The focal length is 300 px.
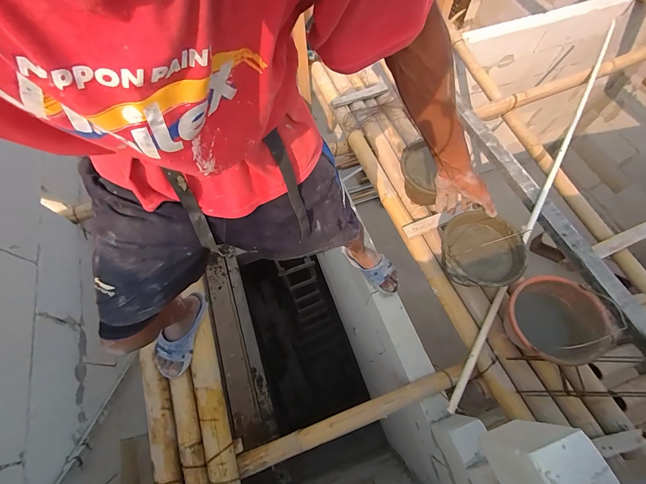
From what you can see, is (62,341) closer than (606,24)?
Yes

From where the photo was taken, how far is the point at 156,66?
7.56 inches

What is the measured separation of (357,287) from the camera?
4.478 feet

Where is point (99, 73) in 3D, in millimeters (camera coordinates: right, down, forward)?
(-138, -104, 187)

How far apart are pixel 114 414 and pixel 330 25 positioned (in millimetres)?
1451

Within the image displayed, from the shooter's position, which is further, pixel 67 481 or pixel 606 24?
pixel 606 24

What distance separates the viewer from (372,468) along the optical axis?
1753mm

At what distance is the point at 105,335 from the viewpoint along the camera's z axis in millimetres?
533

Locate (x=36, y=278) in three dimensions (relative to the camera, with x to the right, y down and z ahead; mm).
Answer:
(-942, 120, 981)

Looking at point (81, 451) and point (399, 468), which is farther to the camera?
point (399, 468)

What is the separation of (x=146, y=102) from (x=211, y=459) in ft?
3.122

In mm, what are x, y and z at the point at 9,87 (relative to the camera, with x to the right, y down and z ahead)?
(-208, -103, 199)

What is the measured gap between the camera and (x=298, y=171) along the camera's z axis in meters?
0.533

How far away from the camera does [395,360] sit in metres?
1.111

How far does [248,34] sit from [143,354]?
3.335ft

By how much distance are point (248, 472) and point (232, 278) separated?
6.246 ft

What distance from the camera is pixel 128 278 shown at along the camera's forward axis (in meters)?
0.498

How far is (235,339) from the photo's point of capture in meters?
2.423

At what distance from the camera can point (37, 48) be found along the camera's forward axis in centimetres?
16.3

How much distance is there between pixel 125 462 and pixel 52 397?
413mm

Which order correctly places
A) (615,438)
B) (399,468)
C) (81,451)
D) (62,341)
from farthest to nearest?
(399,468) → (62,341) → (81,451) → (615,438)

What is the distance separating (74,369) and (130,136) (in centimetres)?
118.2

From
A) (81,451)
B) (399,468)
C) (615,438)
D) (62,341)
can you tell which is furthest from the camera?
(399,468)
